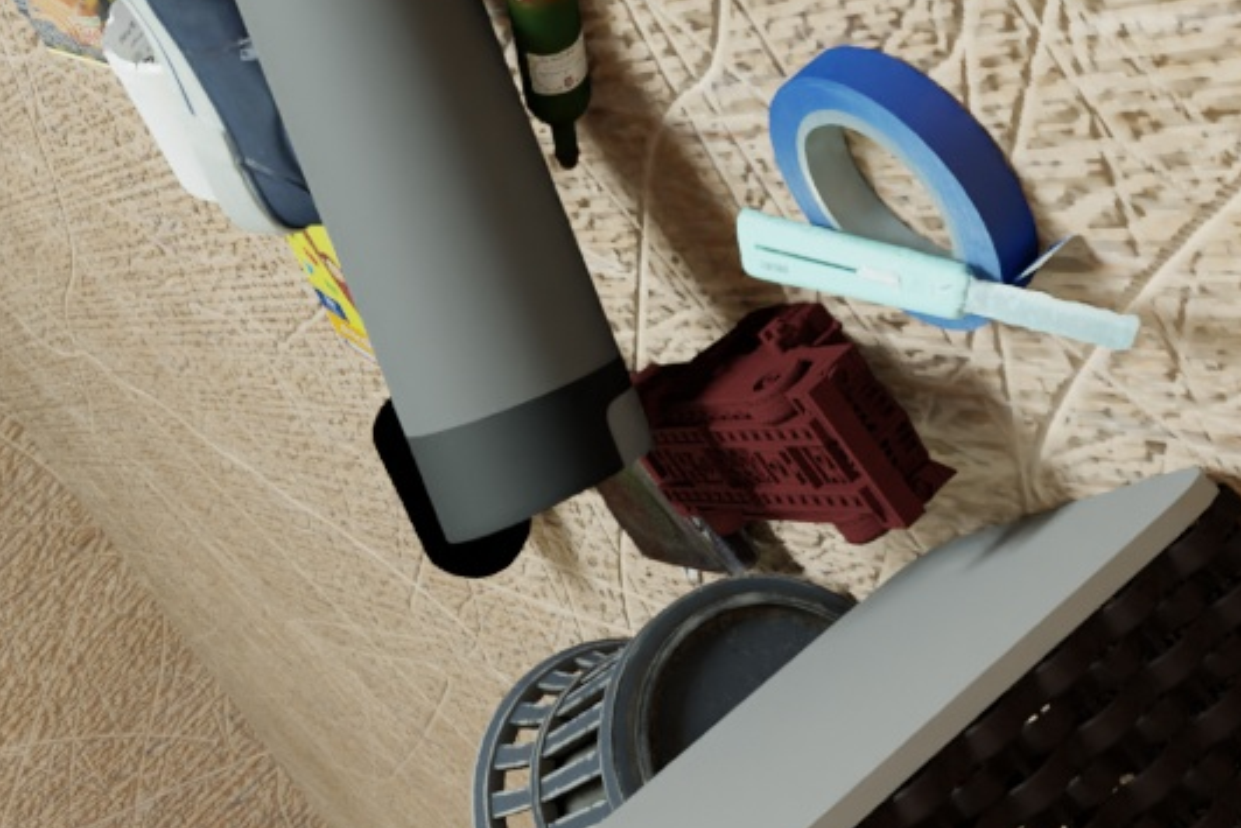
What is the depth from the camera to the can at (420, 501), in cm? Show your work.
Edge pixels: (371, 428), (519, 557)
True size across the view ≈ 10.6 cm
Apparent size = sqrt((519 - 371)^2 + (557 - 428)^2) = 196 px
Focal length ≈ 2140 px
Depth = focal length * true size / apparent size = 2140 * 10.6 / 196 = 115.7 cm
